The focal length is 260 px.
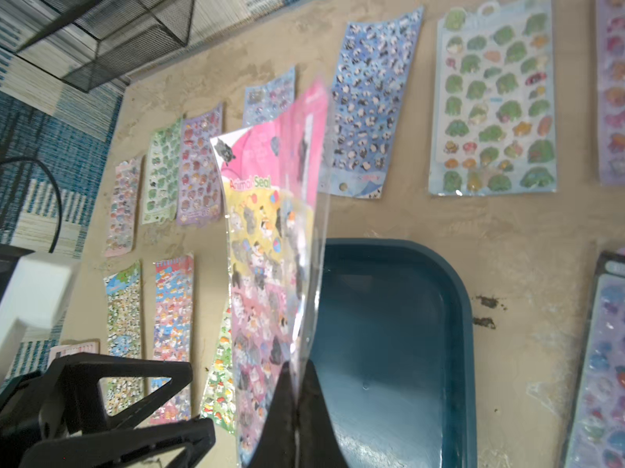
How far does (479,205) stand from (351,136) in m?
0.156

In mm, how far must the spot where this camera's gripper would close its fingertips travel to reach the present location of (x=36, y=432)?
137

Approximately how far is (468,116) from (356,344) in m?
0.243

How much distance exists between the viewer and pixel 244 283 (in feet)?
0.440

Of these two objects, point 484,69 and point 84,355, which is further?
point 484,69

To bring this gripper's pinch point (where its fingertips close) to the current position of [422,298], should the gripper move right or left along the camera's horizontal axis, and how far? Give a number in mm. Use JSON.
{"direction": "right", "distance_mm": 108}

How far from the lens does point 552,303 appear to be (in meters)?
0.220

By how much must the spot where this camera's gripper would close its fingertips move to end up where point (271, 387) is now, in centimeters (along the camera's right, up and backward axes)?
(-1.3, -1.3, -2.1)

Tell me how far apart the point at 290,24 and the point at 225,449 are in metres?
0.576

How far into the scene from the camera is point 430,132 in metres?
0.290

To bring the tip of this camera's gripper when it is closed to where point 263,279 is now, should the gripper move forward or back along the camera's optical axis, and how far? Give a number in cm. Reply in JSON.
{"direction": "forward", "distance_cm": 2.6}

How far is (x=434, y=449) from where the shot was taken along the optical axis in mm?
228

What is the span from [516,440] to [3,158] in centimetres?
87.9

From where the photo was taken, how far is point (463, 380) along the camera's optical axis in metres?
0.191

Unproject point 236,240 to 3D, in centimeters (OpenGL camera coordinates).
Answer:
(-4.1, -0.3, -13.7)

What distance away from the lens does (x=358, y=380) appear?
10.41 inches

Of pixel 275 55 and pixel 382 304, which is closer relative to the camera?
pixel 382 304

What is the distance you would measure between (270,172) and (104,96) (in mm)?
814

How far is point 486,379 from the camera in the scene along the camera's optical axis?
22.6 cm

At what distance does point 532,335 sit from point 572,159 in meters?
0.141

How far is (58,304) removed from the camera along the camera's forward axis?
0.121 metres

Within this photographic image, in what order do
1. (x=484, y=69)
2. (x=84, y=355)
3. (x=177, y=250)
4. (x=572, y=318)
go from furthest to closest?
1. (x=177, y=250)
2. (x=484, y=69)
3. (x=572, y=318)
4. (x=84, y=355)

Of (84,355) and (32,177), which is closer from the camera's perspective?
(84,355)

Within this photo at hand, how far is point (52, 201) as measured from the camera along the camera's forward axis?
56.2 cm

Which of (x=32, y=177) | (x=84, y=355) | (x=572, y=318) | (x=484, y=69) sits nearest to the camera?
(x=84, y=355)

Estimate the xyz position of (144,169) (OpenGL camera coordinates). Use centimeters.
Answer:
(-35.0, 12.6, -52.3)

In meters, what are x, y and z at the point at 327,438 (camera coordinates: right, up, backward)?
(0.003, -0.046, -0.064)
